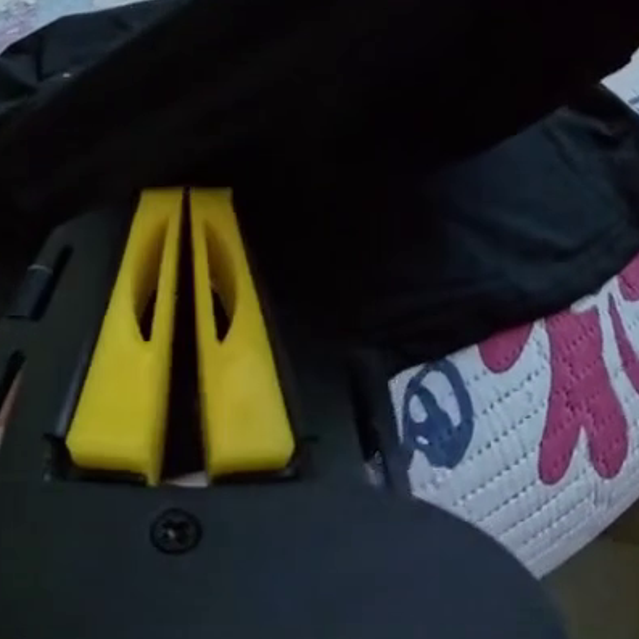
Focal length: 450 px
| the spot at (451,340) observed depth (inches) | 8.8 |
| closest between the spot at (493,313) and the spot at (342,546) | spot at (342,546) |
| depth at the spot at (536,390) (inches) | 8.8 |
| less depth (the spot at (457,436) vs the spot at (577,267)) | spot at (457,436) |
